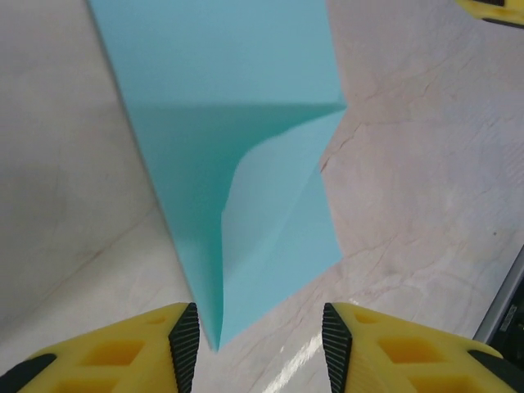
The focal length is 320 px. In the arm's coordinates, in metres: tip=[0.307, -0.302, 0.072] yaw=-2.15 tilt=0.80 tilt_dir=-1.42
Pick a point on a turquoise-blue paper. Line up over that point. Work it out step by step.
Turquoise-blue paper: at (230, 83)
Spot straight below the gripper: (182, 286)
Error right in the image ≈ 0.021 m
Error up in the image ≈ 0.090 m
Image right, in the arm's axes = (cos(yaw), sin(yaw)) = (cos(-2.15), sin(-2.15)) = (-0.547, -0.837)
Image up, in the arm's axes = (-sin(yaw), cos(yaw)) = (0.837, -0.547)
Move = error right × image right + error up × image up = 0.021 × (-0.547, -0.837) + 0.090 × (0.837, -0.547) = (0.064, -0.067) m
Target = tip + move = (0.307, -0.302) + (0.064, -0.067) = (0.371, -0.369) m
Distance to move = √(0.064² + (-0.067)²) = 0.093 m
Lined up before the move (within 0.02 m)? 0.093 ≥ 0.02, so no
